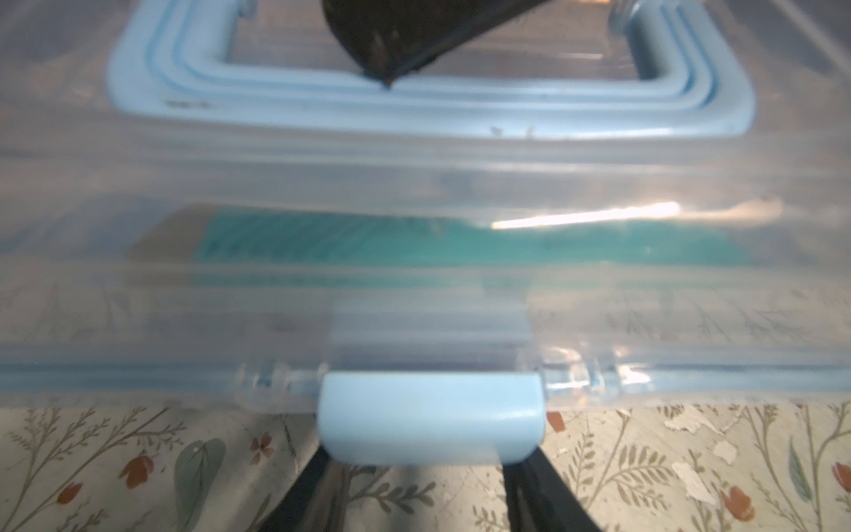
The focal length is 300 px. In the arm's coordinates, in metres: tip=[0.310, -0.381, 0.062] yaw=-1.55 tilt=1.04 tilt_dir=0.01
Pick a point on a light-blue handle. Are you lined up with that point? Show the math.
Light-blue handle: pixel (173, 76)
Going straight down, the gripper lands at: (423, 439)
Error right in the image ≈ -0.050 m
Error up in the image ≈ 0.052 m
Image right, in the arm's axes = (cos(yaw), sin(yaw)) = (cos(-1.55), sin(-1.55)) = (0.021, -1.000)
Image up, in the arm's axes = (-sin(yaw), cos(yaw)) = (1.000, 0.021)
Move = error right * image right + error up * image up = -0.050 * (0.021, -1.000) + 0.052 * (1.000, 0.021) = (0.051, 0.051) m
New position = tip + move = (0.310, -0.381) + (0.051, 0.051) = (0.361, -0.330) m
Distance to move = sqrt(0.051^2 + 0.051^2) = 0.072 m
Lined up (within 0.02 m)? 0.072 >= 0.02, so no
